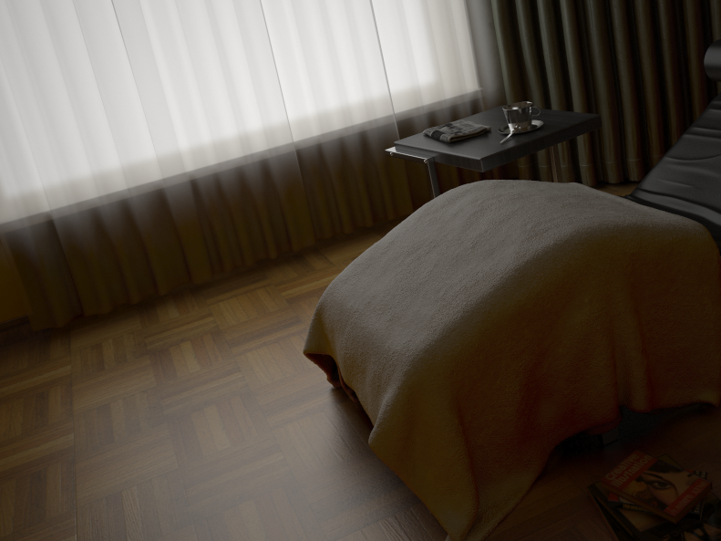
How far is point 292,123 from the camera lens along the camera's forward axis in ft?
10.9

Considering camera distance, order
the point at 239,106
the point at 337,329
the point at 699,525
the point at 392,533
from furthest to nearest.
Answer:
1. the point at 239,106
2. the point at 337,329
3. the point at 392,533
4. the point at 699,525

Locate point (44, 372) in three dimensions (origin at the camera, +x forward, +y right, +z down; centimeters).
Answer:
(294, -111, 36)

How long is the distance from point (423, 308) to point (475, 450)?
0.32 m

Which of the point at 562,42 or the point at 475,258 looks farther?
the point at 562,42

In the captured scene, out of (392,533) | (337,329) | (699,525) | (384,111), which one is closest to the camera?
(699,525)

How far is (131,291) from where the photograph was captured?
10.7ft

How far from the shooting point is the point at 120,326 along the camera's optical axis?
10.5ft

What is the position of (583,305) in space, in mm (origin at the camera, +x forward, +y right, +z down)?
(1716, 479, 74)

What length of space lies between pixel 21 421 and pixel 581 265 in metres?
1.86

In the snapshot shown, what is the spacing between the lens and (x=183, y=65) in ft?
10.2

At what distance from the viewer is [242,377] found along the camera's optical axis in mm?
2572

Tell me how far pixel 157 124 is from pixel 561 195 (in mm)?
1709

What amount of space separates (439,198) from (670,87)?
159 cm

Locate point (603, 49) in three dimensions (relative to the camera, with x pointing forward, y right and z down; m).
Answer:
(3.21, 1.00, -0.90)

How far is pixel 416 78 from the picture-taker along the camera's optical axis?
11.1ft

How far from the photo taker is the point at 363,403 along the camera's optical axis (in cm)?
189

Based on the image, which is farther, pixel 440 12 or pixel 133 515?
pixel 440 12

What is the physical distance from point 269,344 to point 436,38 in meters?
1.54

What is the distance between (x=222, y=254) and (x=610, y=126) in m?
1.71

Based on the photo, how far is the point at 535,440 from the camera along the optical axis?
179 centimetres

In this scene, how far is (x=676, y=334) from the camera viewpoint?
183 cm

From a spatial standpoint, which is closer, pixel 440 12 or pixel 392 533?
pixel 392 533
